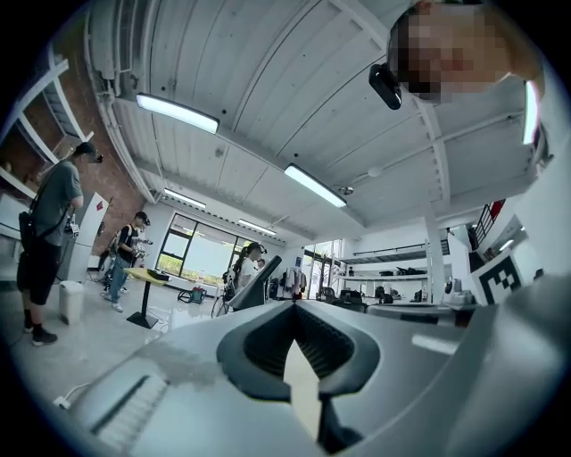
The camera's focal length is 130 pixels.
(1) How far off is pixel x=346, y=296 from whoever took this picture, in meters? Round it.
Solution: Around 1.52m.
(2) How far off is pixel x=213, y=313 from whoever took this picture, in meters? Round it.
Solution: Around 2.40m.
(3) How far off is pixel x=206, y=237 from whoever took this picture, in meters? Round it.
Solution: Around 4.15m.
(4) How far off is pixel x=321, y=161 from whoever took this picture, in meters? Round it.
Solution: Around 1.69m.
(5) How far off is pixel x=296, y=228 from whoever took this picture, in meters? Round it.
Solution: Around 3.92m.
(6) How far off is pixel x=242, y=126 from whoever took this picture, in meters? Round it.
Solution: Around 1.35m.
